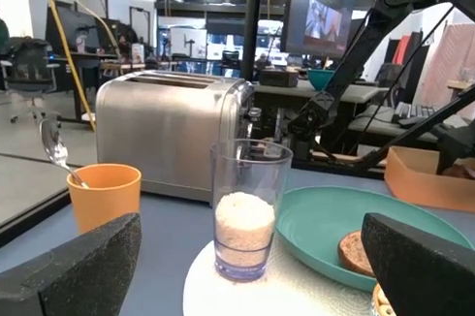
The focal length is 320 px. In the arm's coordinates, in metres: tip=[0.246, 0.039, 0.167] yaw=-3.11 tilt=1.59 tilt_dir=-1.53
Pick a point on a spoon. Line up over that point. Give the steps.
Spoon: pixel (56, 150)
Going straight down, the gripper lands: below the image
Offset right in the image ≈ -0.195 m
Offset up in the image ≈ 0.238 m
Image right, in the arm's axes = (cos(yaw), sin(yaw)) = (cos(-3.11), sin(-3.11)) = (-1.000, -0.032)
Image up, in the arm's axes = (-sin(yaw), cos(yaw)) = (0.032, -1.000)
Move = offset right × image right + offset up × image up = -0.195 × (-1.000, -0.032) + 0.238 × (0.032, -1.000) = (0.203, -0.232) m
Goal = tip + move = (0.246, 0.039) + (0.203, -0.232) = (0.449, -0.193) m
Distance to move = √(0.203² + (-0.232)²) = 0.308 m
Lined up before the move (within 0.02 m)? 0.308 ≥ 0.02, so no
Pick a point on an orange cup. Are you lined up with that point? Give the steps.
Orange cup: pixel (103, 202)
Going straight down, the gripper lands: below the image
Offset right in the image ≈ -0.137 m
Offset up in the image ≈ 0.215 m
Image right, in the arm's axes = (cos(yaw), sin(yaw)) = (cos(-3.11), sin(-3.11)) = (-1.000, -0.032)
Image up, in the arm's axes = (-sin(yaw), cos(yaw)) = (0.032, -1.000)
Move = offset right × image right + offset up × image up = -0.137 × (-1.000, -0.032) + 0.215 × (0.032, -1.000) = (0.144, -0.211) m
Goal = tip + move = (0.246, 0.039) + (0.144, -0.211) = (0.390, -0.172) m
Distance to move = √(0.144² + (-0.211)²) = 0.255 m
Lined up (within 0.02 m)? 0.255 ≥ 0.02, so no
